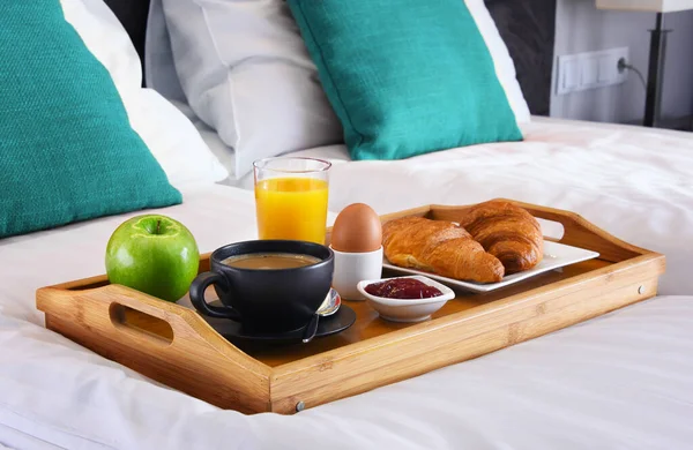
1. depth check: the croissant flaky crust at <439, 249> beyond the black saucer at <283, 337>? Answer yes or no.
yes
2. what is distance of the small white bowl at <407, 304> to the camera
129 centimetres
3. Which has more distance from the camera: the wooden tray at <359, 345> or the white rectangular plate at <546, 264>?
the white rectangular plate
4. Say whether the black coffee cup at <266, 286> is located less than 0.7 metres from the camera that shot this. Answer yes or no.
no
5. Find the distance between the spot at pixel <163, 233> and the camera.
134 centimetres
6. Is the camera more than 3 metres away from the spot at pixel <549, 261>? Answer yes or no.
no
